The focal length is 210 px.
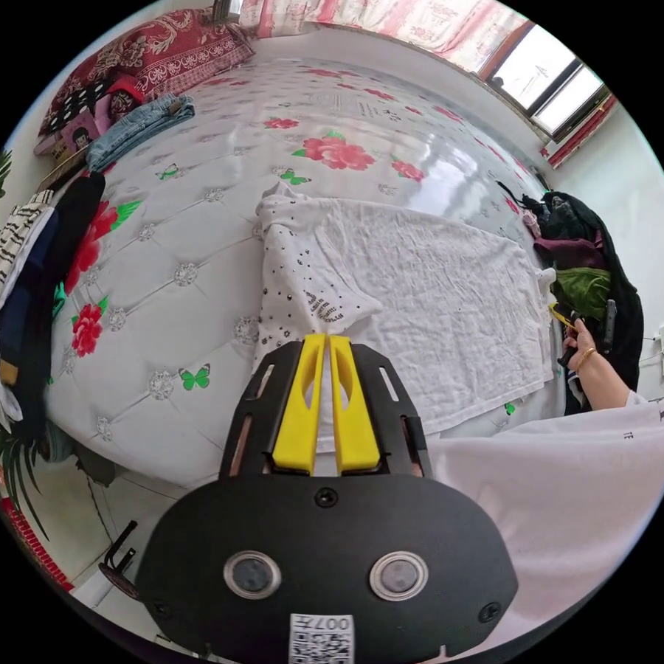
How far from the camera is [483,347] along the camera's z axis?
291mm

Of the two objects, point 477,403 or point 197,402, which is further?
point 477,403

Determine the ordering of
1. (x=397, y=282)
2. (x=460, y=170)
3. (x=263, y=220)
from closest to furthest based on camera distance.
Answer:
(x=263, y=220), (x=397, y=282), (x=460, y=170)

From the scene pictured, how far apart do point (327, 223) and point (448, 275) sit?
212 millimetres

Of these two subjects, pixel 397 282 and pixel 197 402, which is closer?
pixel 197 402

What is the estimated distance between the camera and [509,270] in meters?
0.362

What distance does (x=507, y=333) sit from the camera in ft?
1.034

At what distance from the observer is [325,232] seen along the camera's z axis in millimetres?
279

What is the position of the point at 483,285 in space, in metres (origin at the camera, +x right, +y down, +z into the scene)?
(0.285, -0.088, 0.324)

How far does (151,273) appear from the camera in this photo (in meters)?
0.217

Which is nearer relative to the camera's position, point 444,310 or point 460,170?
point 444,310

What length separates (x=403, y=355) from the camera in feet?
0.839

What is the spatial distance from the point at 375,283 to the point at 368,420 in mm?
231

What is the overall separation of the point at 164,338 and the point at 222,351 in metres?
0.082

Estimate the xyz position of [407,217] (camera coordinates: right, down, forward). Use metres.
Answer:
(0.135, -0.205, 0.324)

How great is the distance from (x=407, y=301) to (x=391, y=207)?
178 millimetres

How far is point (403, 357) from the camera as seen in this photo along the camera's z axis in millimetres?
255

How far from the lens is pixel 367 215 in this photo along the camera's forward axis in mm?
305

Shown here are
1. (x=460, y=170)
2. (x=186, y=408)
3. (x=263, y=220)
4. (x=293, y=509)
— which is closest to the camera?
(x=293, y=509)

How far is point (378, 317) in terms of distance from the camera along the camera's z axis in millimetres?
264

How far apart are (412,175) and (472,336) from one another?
1.236ft

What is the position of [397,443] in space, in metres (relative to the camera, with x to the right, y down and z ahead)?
(0.023, 0.039, 0.064)
